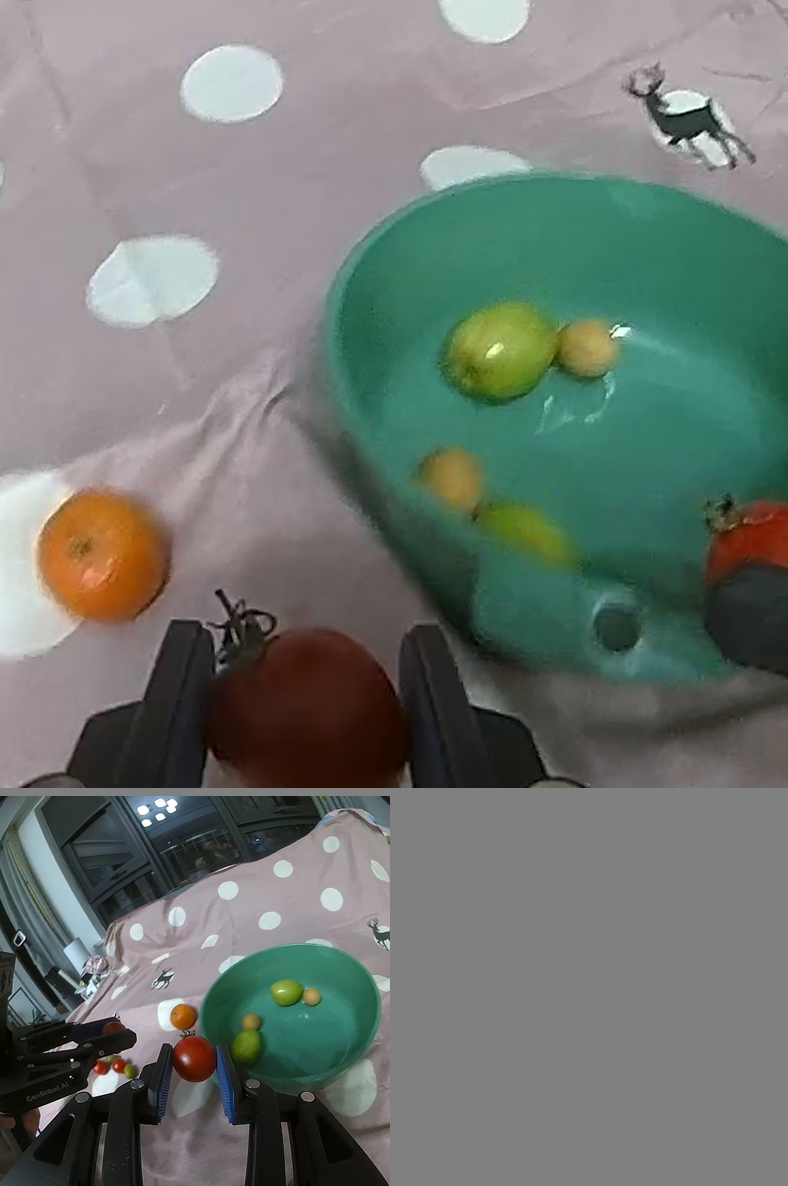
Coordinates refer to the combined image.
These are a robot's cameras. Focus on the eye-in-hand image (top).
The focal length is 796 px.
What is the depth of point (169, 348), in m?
0.360
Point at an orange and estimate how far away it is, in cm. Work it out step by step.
Location: (105, 554)
Edges: (56, 508), (152, 604)
Size in the image = √((152 − 56)² + (604 − 508)²) = 136 px
Actual size ≈ 4.5 cm
Depth = focal length × actual size / size in the image = 796 × 4.5 / 136 = 26.3 cm
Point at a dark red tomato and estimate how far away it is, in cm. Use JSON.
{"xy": [309, 726], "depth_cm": 10.2}
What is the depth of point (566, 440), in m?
0.311
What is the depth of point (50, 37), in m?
0.482
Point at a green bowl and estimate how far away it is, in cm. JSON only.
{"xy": [625, 638], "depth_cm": 17.5}
